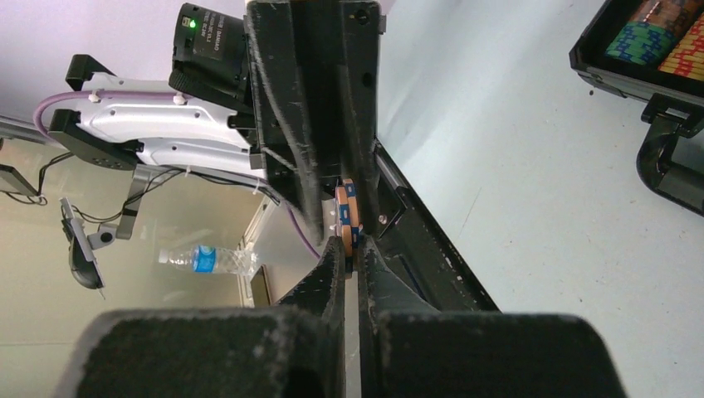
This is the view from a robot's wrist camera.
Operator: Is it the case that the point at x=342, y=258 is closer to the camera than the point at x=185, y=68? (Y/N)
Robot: Y
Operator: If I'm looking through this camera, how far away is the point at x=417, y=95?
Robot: The camera sees the point at x=417, y=95 at a depth of 557mm.
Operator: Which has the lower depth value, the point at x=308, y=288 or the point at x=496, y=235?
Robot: Out of the point at x=308, y=288 and the point at x=496, y=235, closest to the camera is the point at x=308, y=288.
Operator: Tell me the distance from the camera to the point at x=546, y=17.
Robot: Along the camera's viewing axis, the point at x=546, y=17 is 400mm out.
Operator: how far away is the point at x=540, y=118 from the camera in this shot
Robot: The z-distance from the camera to the point at x=540, y=118 is 381mm.
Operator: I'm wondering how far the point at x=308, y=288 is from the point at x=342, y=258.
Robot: The vector from the point at x=342, y=258 to the point at x=308, y=288 has a length of 27mm.
